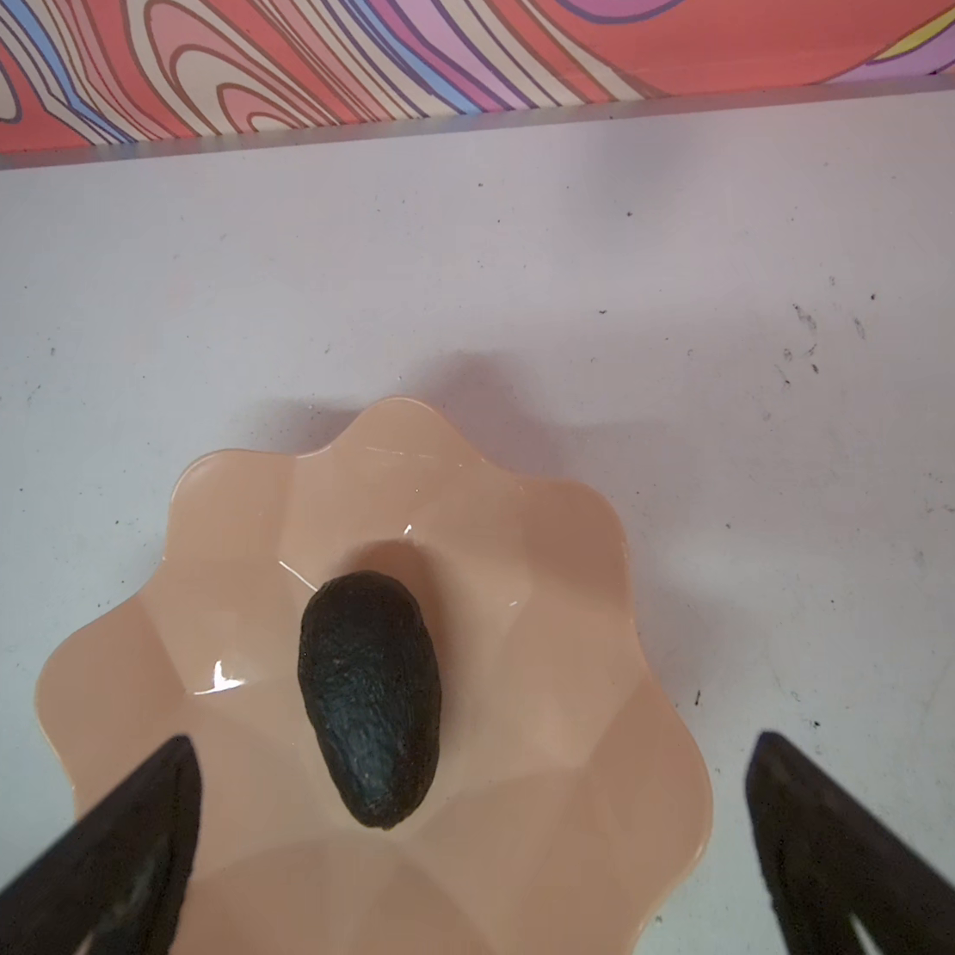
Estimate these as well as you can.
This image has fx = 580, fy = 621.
1. Estimate the dark pebbly avocado's real width, not how big it looks in the image. Give it in cm. Tell me briefly.
Looks like 5 cm.
2. Guess how far the dark pebbly avocado is from the lens. Give it in cm. Tell me briefly.
Somewhere near 23 cm.
